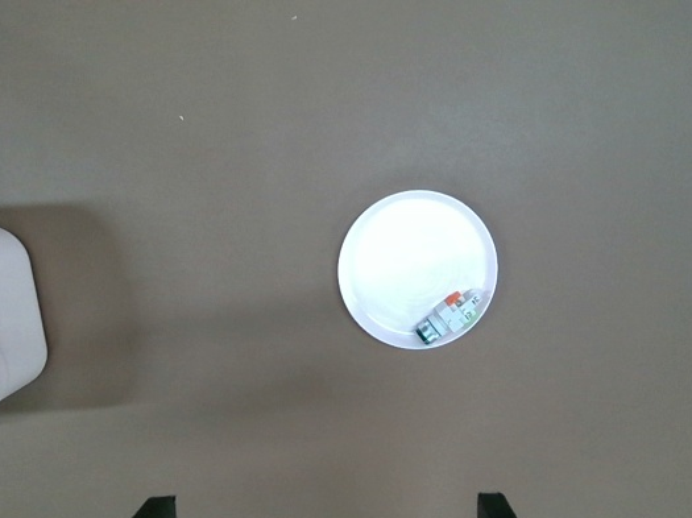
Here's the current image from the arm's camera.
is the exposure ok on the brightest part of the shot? Not quite, the middle of the plate is close to blown out while the rest is fairly dim.
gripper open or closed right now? It's open, with the two dark fingertips well apart at the bottom edge.
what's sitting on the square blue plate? The plate is actually round and white, and it holds a small white piece with orange and green markings.
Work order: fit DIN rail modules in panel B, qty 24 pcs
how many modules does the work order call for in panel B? It calls for 24 pcs.
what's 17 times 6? 102
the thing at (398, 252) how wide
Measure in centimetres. Somewhere near 18.5 centimeters.
